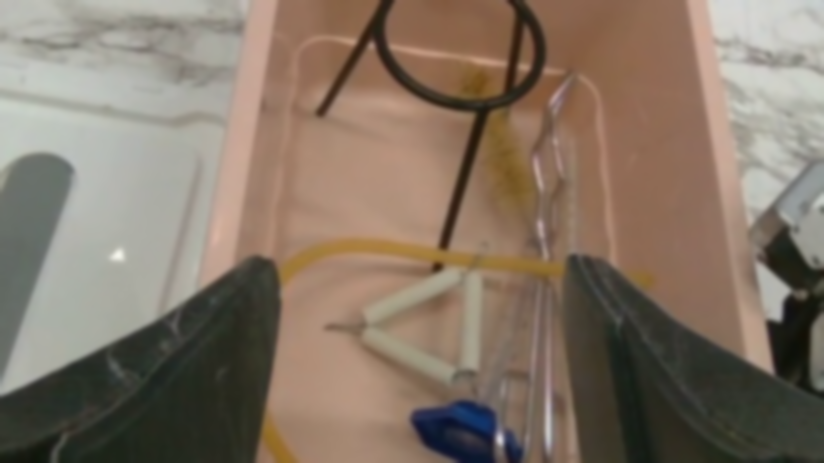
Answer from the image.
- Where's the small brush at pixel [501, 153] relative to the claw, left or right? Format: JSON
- {"answer": "right"}
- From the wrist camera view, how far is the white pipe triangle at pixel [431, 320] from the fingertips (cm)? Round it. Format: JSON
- {"answer_cm": 29}
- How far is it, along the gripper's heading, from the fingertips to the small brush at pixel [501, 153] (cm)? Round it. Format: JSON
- {"answer_cm": 22}
